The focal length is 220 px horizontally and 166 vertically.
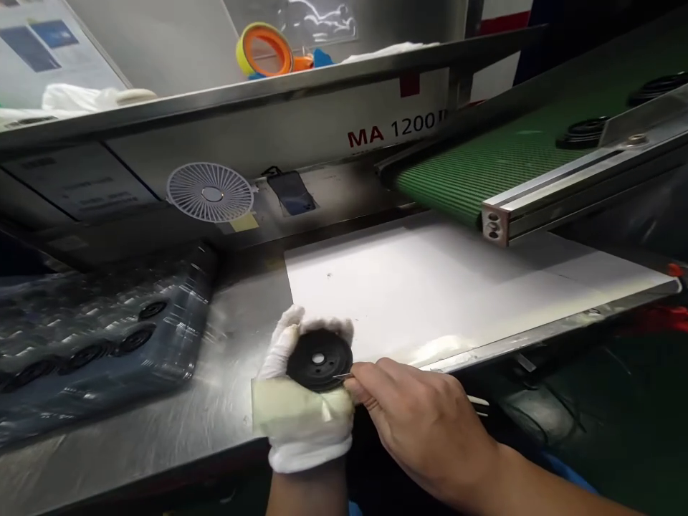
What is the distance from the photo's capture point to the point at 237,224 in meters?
0.62

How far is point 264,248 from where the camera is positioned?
0.89 m

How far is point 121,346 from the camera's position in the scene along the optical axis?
35.1 cm

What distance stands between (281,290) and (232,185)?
29.6 cm

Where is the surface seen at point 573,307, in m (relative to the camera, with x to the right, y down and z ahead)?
(0.331, 0.093, 0.329)

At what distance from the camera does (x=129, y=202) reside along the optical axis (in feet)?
1.90

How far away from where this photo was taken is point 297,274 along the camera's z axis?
20.68 inches

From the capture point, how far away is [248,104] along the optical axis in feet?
1.41

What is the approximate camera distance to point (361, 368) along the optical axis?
19.8cm

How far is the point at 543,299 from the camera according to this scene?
0.35m

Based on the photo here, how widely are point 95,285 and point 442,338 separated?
31.13 inches

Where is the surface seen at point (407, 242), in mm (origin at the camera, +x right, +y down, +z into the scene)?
(155, -51, 549)

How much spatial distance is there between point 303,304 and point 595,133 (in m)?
0.53

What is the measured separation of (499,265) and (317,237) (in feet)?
2.59

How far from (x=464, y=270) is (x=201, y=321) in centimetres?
53.1

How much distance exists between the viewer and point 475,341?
312mm

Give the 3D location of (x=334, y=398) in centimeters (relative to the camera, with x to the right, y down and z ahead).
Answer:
(-0.8, 15.7, 19.4)

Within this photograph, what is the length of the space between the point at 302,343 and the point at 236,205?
0.39m
